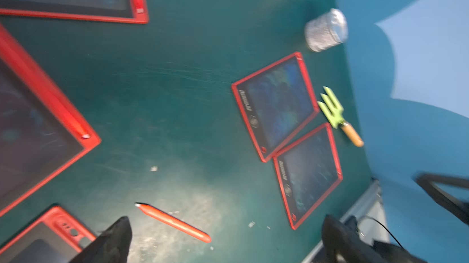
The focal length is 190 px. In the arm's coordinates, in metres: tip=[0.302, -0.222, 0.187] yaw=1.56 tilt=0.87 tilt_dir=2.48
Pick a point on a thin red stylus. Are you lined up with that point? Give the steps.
Thin red stylus: at (145, 208)
Spot straight below the gripper: (145, 179)
Offset right in the picture ≈ 0.002 m
Offset up in the picture ≈ -0.030 m
Picture right, in the arm's axes = (cos(yaw), sin(yaw)) = (cos(1.56), sin(1.56)) = (0.011, 1.000)
Picture up, in the arm's axes = (-sin(yaw), cos(yaw)) = (-1.000, 0.011)
Move = offset right × picture right + offset up × picture up = 0.002 × (0.011, 1.000) + (-0.030) × (-1.000, 0.011) = (0.030, 0.002) m
Goal = tip + move = (0.302, -0.222) + (0.030, 0.002) = (0.332, -0.220) m
Length of the move = √(0.030² + 0.002²) = 0.030 m
Lined up (within 0.02 m)? 0.030 ≥ 0.02, so no
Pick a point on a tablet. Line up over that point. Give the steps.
Tablet: at (274, 94)
Spot straight below the gripper: (145, 179)
Offset right in the picture ≈ 0.229 m
Offset up in the picture ≈ 0.132 m
Picture right, in the arm's axes = (cos(yaw), sin(yaw)) = (cos(1.56), sin(1.56)) = (0.011, 1.000)
Picture up, in the arm's axes = (-sin(yaw), cos(yaw)) = (-1.000, 0.011)
Move = offset right × picture right + offset up × picture up = 0.229 × (0.011, 1.000) + 0.132 × (-1.000, 0.011) = (-0.129, 0.230) m
Goal = tip + move = (0.302, -0.222) + (-0.129, 0.230) = (0.173, 0.008) m
Length of the move = √((-0.129)² + 0.230²) = 0.264 m
Lined up before the move (within 0.02 m)? 0.264 ≥ 0.02, so no
